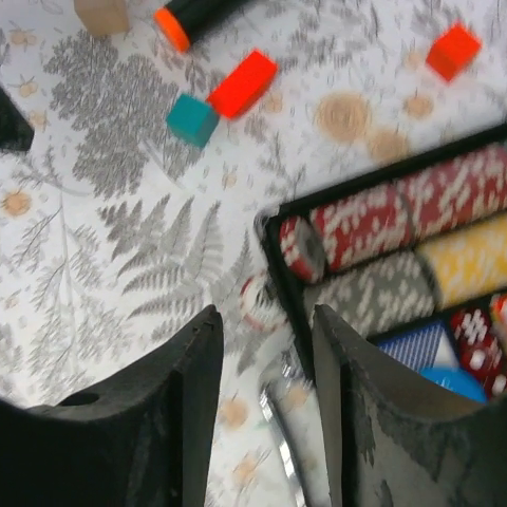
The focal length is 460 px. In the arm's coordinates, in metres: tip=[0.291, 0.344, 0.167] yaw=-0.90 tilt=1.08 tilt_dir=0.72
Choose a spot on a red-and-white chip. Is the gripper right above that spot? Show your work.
Red-and-white chip: at (362, 226)
Going straight down, the gripper lands at: (287, 333)
Gap right in the picture ≈ 0.046 m
Gap up in the picture ≈ 0.061 m
Picture right, in the arm's axes = (cos(yaw), sin(yaw)) = (cos(-0.90), sin(-0.90)) = (0.622, -0.783)
Picture up, in the arm's axes = (-sin(yaw), cos(yaw)) = (0.783, 0.622)
Move = gap right × picture right + gap up × picture up = 0.046 × (0.622, -0.783) + 0.061 × (0.783, 0.622) = (0.076, 0.002) m
Target = tip + move = (0.291, 0.344) + (0.076, 0.002) = (0.367, 0.346) m
Length of the move = √(0.076² + 0.002²) = 0.076 m
Lined up (within 0.02 m)? 0.076 ≥ 0.02, so no
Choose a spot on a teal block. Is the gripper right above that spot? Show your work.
Teal block: at (191, 118)
Going straight down, the gripper lands at: (287, 333)
Gap right in the picture ≈ -0.064 m
Gap up in the picture ≈ 0.146 m
Picture right, in the arm's axes = (cos(yaw), sin(yaw)) = (cos(-0.90), sin(-0.90)) = (0.622, -0.783)
Picture up, in the arm's axes = (-sin(yaw), cos(yaw)) = (0.783, 0.622)
Move = gap right × picture right + gap up × picture up = -0.064 × (0.622, -0.783) + 0.146 × (0.783, 0.622) = (0.075, 0.141) m
Target = tip + move = (0.291, 0.344) + (0.075, 0.141) = (0.366, 0.485) m
Length of the move = √(0.075² + 0.141²) = 0.160 m
Lined up (within 0.02 m)? 0.160 ≥ 0.02, so no
